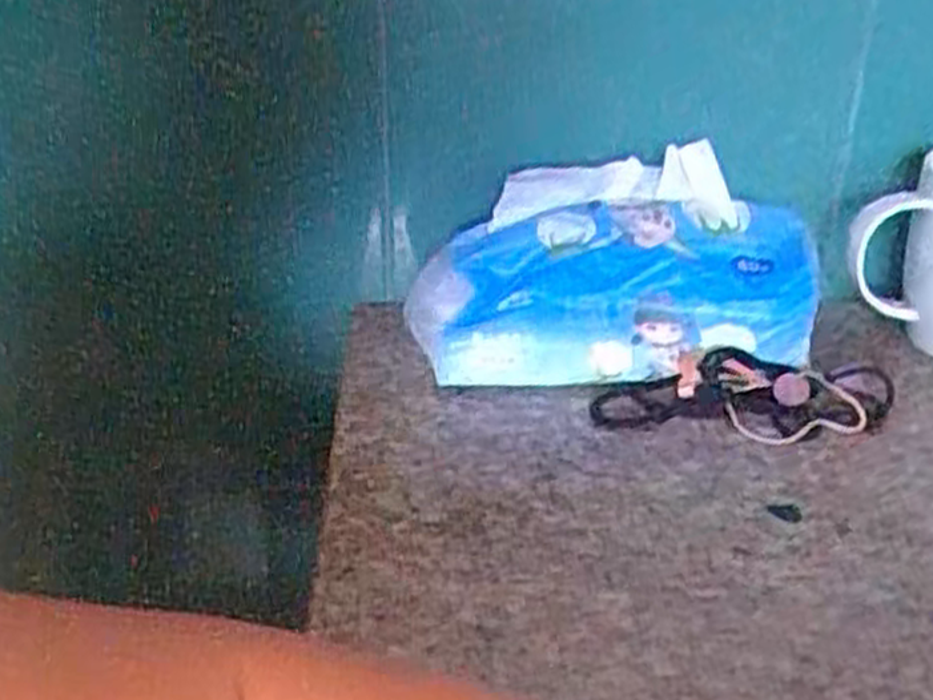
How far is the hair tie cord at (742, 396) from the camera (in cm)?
50.2
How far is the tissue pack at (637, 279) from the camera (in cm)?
53.6
